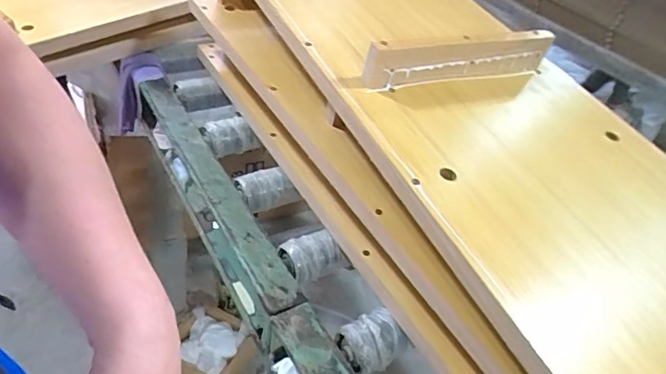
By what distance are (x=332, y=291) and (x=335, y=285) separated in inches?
0.78

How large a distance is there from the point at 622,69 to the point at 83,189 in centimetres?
160.8

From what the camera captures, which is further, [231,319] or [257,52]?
[231,319]

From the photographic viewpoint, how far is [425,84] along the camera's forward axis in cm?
65.7

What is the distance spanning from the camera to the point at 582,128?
0.681 metres

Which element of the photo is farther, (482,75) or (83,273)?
(482,75)

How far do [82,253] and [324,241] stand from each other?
1.417 ft

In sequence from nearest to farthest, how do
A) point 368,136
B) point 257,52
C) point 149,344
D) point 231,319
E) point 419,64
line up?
1. point 149,344
2. point 368,136
3. point 419,64
4. point 257,52
5. point 231,319

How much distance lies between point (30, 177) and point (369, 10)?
610mm

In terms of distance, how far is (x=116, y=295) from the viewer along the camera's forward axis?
0.845 feet

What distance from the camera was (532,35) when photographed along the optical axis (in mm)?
702

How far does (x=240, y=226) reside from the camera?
0.676m

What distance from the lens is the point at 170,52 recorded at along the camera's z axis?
1009 mm

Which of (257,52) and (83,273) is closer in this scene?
(83,273)

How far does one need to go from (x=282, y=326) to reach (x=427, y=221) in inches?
8.21

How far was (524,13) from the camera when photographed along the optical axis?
1647mm

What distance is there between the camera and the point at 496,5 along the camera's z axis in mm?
1668

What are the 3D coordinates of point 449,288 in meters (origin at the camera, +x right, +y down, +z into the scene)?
(0.119, 0.105, 0.507)

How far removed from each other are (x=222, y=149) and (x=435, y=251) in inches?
18.08

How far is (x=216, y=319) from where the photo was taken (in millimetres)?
1292

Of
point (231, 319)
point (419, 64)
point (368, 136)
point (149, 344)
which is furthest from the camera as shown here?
point (231, 319)

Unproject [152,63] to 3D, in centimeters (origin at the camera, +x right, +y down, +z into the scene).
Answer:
(-34.9, -23.9, 95.3)

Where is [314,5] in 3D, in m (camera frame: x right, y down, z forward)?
(-0.028, -0.269, 0.730)
